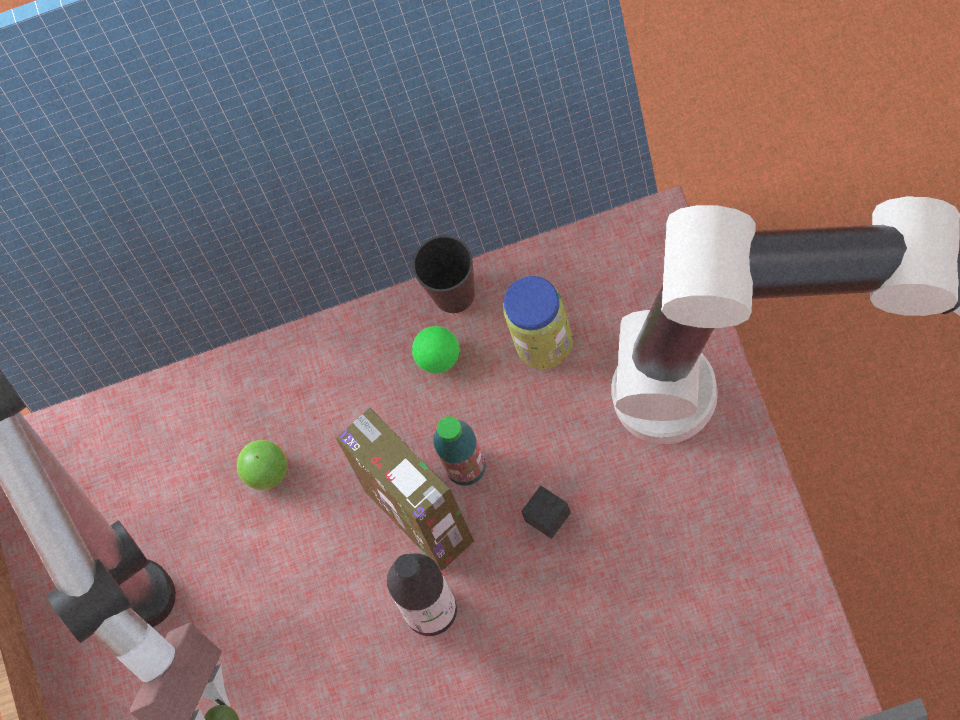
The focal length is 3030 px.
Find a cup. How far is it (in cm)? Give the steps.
Position in the image: (446, 272)
Opposite edges: (441, 235), (446, 311)
Apparent size = sqrt((446 - 441)**2 + (311 - 235)**2) = 76 px
True size ~ 10.4 cm
Distance = focal length * true size / apparent size = 3030 * 10.4 / 76 = 414.6 cm
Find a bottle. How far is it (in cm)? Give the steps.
Position in the image: (459, 451)
Opposite edges: (440, 458), (477, 442)
Apparent size = sqrt((477 - 440)**2 + (458 - 442)**2) = 40 px
True size ~ 5.1 cm
Distance = focal length * true size / apparent size = 3030 * 5.1 / 40 = 386.3 cm
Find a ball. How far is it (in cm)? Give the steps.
Position in the image: (435, 349)
Opposite edges: (412, 349), (458, 349)
Apparent size = 458 - 412 = 46 px
True size ~ 6.0 cm
Distance = focal length * true size / apparent size = 3030 * 6.0 / 46 = 395.2 cm
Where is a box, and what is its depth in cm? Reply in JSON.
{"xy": [405, 488], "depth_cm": 372.5}
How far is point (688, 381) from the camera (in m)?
3.81
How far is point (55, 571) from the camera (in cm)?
343.6
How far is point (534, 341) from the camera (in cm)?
389.1
